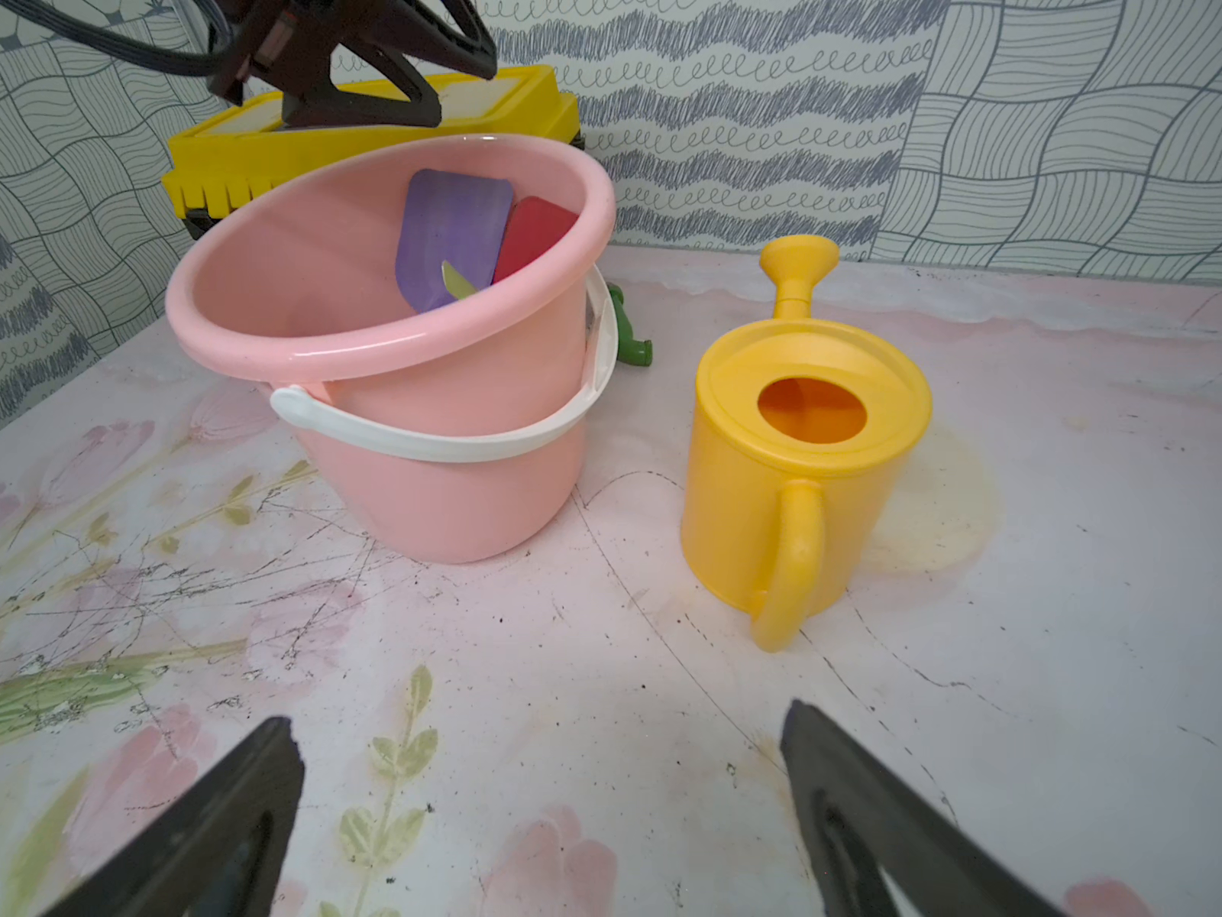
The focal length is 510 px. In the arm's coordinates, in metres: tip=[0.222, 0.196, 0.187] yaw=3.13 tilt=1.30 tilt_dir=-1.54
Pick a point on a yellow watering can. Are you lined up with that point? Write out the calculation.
Yellow watering can: pixel (800, 461)
Spot straight below the gripper: (595, 912)
Error right in the picture ≈ 0.097 m
Error up in the picture ≈ 0.110 m
Picture right, in the arm's axes = (cos(yaw), sin(yaw)) = (cos(3.13), sin(3.13)) = (-1.000, 0.012)
Picture up, in the arm's axes = (-sin(yaw), cos(yaw)) = (-0.012, -1.000)
Move = error right × picture right + error up × picture up = 0.097 × (-1.000, 0.012) + 0.110 × (-0.012, -1.000) = (-0.098, -0.109) m
Goal = tip + move = (0.222, 0.196) + (-0.098, -0.109) = (0.124, 0.087) m
Distance to move = √((-0.098)² + (-0.109)²) = 0.147 m
Lined up (within 0.02 m)? 0.147 ≥ 0.02, so no
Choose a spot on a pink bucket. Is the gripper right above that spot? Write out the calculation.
Pink bucket: pixel (365, 350)
Spot straight below the gripper: (595, 912)
Error right in the picture ≈ -0.060 m
Error up in the picture ≈ 0.118 m
Picture right, in the arm's axes = (cos(yaw), sin(yaw)) = (cos(3.13), sin(3.13)) = (-1.000, 0.012)
Picture up, in the arm's axes = (-sin(yaw), cos(yaw)) = (-0.012, -1.000)
Move = error right × picture right + error up × picture up = -0.060 × (-1.000, 0.012) + 0.118 × (-0.012, -1.000) = (0.059, -0.119) m
Goal = tip + move = (0.222, 0.196) + (0.059, -0.119) = (0.281, 0.077) m
Distance to move = √(0.059² + (-0.119)²) = 0.133 m
Lined up (within 0.02 m)? 0.133 ≥ 0.02, so no
